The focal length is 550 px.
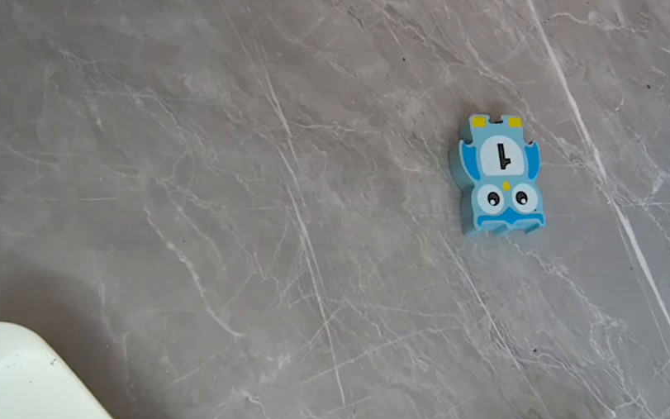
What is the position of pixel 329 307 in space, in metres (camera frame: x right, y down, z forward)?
(-0.002, 0.053, 0.315)

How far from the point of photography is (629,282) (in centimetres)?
34.8

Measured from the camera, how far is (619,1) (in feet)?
1.348

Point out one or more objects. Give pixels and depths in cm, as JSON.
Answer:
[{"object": "blue cube", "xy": [502, 177], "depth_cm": 33.4}]

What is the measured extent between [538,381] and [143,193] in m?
0.250

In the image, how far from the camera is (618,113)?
383mm

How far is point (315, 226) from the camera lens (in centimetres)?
32.7

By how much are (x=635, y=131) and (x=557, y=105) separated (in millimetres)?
63

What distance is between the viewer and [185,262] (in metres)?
0.310

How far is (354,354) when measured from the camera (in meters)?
0.310

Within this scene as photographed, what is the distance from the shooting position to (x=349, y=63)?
360mm

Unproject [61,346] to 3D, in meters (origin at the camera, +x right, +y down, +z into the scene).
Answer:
(-0.136, 0.065, 0.290)

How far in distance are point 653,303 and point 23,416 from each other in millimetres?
367

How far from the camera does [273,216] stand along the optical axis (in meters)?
0.325

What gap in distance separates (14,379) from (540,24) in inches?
14.99

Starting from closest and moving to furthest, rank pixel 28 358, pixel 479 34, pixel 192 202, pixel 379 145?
pixel 28 358 < pixel 192 202 < pixel 379 145 < pixel 479 34

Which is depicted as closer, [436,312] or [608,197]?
[436,312]

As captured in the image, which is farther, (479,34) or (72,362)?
(479,34)
